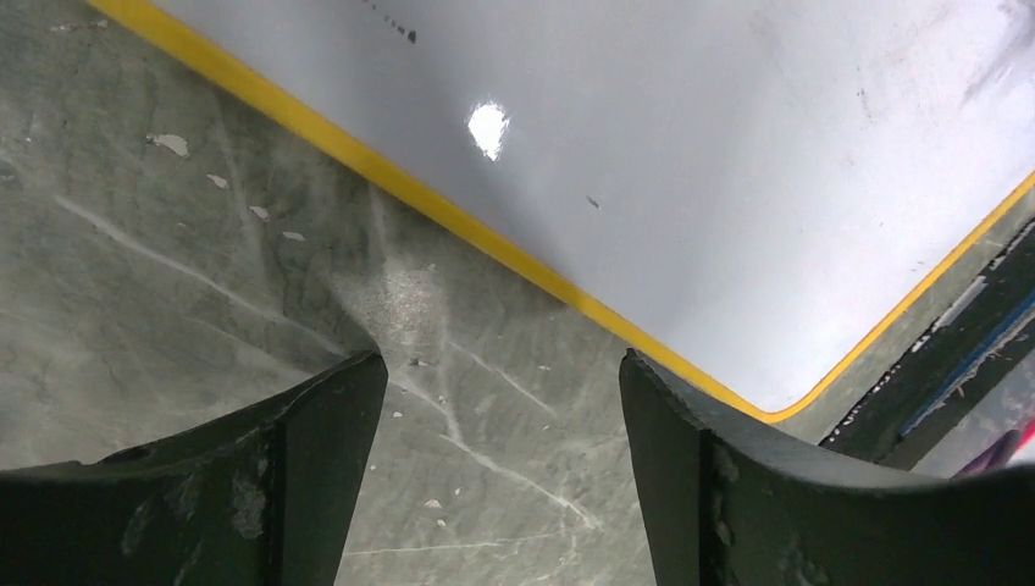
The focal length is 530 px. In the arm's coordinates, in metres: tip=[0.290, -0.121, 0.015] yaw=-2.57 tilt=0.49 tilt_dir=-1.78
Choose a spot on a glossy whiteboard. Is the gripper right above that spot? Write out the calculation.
Glossy whiteboard: at (739, 158)
Spot straight below the gripper: (480, 332)
Offset right in the image: about 0.083 m
Offset up in the image: about 0.046 m
Image right, in the arm's axes = (cos(yaw), sin(yaw)) = (cos(-2.57), sin(-2.57)) = (-0.841, -0.541)
Image up, in the arm's axes = (-sin(yaw), cos(yaw)) = (0.541, -0.841)
Move = offset right * image right + offset up * image up = 0.083 * (-0.841, -0.541) + 0.046 * (0.541, -0.841) = (-0.045, -0.084) m
Target = tip + move = (0.290, -0.121) + (-0.045, -0.084) = (0.245, -0.205) m
Length of the move = sqrt((-0.045)^2 + (-0.084)^2) = 0.095 m
Lined up (within 0.02 m)? 0.095 >= 0.02, so no
